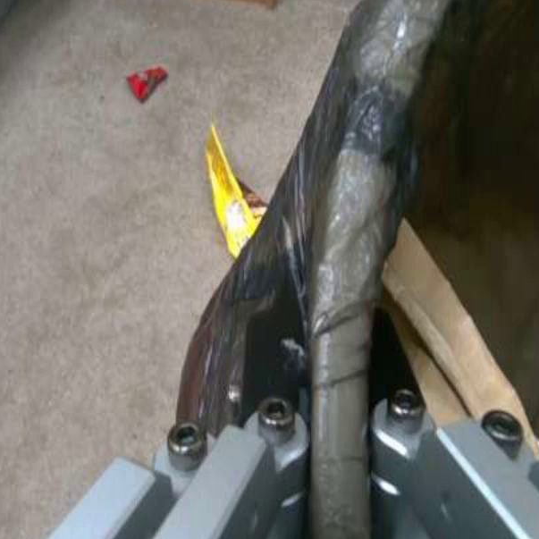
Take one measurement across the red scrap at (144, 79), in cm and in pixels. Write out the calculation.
True span: about 5.8 cm
Edge pixels: (133, 91), (157, 67)
Apparent span = sqrt((157 - 133)^2 + (91 - 67)^2) = 34 px
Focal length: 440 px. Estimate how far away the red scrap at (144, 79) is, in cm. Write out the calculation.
Depth = focal length * true span / apparent span = 440 * 5.8 / 34 = 75.1 cm
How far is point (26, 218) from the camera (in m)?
0.555
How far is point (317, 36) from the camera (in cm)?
80.2
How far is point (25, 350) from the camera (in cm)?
46.1
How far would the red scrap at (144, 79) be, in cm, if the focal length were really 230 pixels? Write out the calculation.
Depth = focal length * true span / apparent span = 230 * 5.8 / 34 = 39.2 cm
